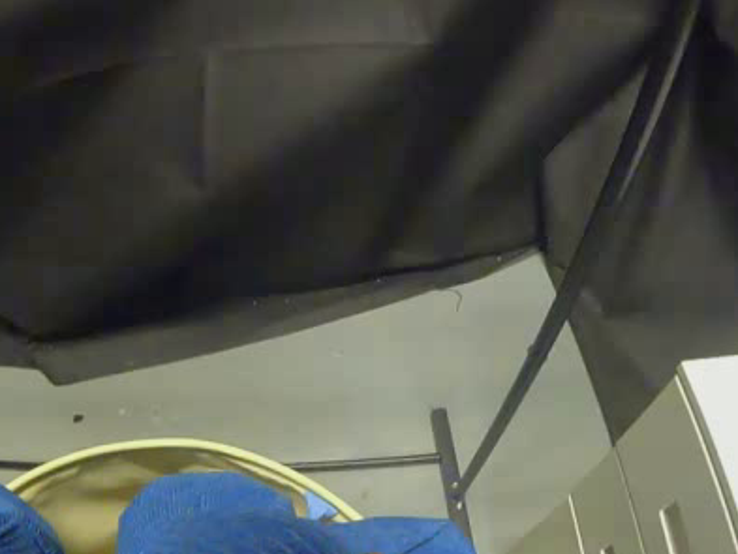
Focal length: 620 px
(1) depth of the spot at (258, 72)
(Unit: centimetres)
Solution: About 74.7 cm
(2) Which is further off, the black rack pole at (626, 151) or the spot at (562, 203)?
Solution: The spot at (562, 203)
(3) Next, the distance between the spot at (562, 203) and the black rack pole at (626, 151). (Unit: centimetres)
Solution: About 78.1 cm
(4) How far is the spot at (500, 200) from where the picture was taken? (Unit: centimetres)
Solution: About 105.8 cm
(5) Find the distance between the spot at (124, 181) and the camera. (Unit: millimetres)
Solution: About 804 mm
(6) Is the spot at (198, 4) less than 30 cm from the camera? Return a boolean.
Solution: False
